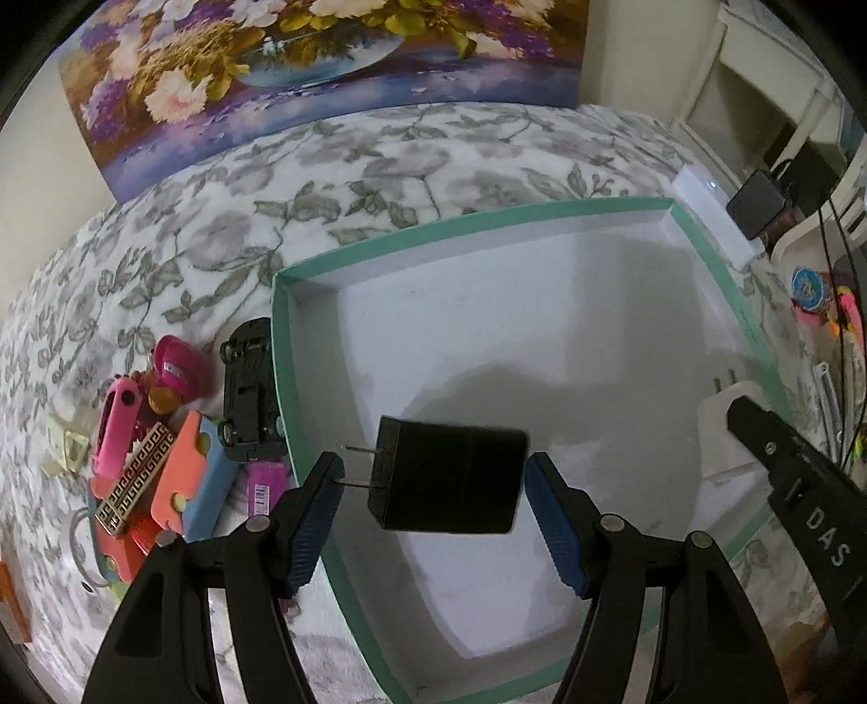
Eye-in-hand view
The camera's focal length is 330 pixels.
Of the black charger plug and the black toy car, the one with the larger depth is the black toy car.
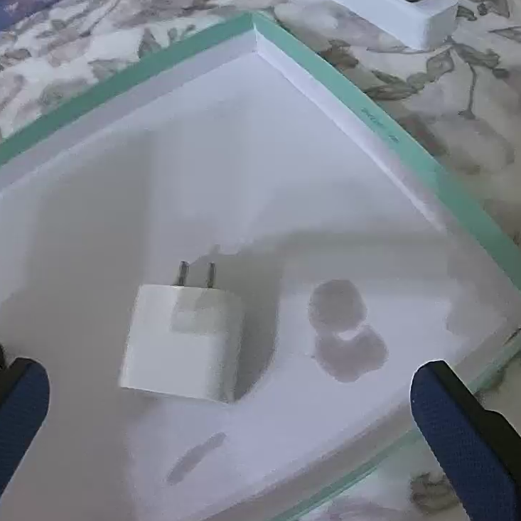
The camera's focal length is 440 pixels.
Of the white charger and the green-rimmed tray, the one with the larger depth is the green-rimmed tray.
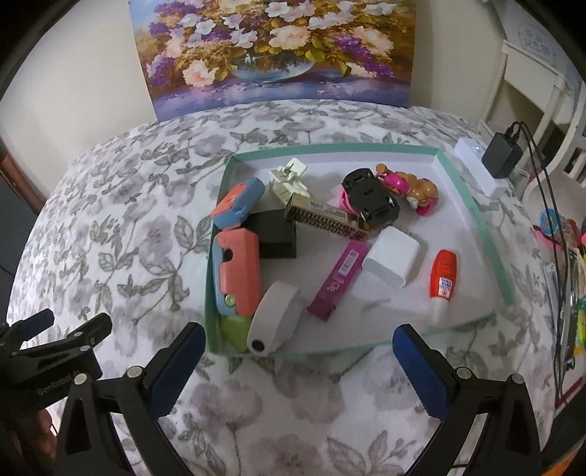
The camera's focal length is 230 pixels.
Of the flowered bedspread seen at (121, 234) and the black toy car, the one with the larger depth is the flowered bedspread.
